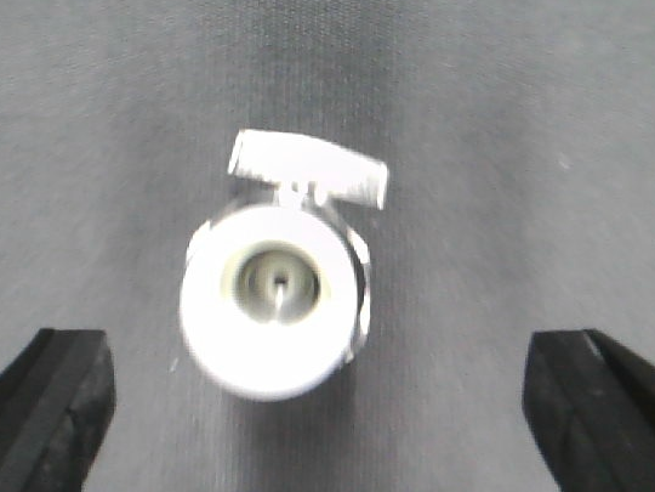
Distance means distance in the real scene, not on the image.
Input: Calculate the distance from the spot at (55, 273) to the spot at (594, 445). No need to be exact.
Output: Roughly 0.21 m
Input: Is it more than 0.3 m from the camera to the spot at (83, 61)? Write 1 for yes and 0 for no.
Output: 0
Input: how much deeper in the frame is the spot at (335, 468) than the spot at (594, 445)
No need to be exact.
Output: Roughly 0.15 m
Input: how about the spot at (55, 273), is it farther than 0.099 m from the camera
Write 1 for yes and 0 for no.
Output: 1
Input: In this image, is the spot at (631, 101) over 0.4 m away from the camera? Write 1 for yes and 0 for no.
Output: 0
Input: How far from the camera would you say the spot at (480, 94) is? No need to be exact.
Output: Roughly 0.23 m
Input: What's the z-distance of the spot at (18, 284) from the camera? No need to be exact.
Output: Roughly 0.24 m
